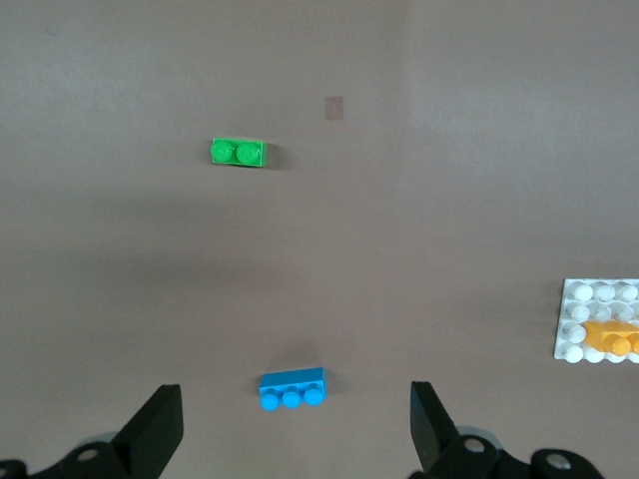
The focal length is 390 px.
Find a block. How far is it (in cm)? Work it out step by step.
Location: (290, 388)
Opposite edges: (260, 393), (324, 385)
Apparent size = sqrt((324 - 260)**2 + (393 - 385)**2) = 64 px
Real size ~ 9.4 cm
Depth = focal length * real size / apparent size = 390 * 9.4 / 64 = 57.3 cm
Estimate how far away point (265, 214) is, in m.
0.542
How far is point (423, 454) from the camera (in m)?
0.135
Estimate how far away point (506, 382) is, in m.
0.597
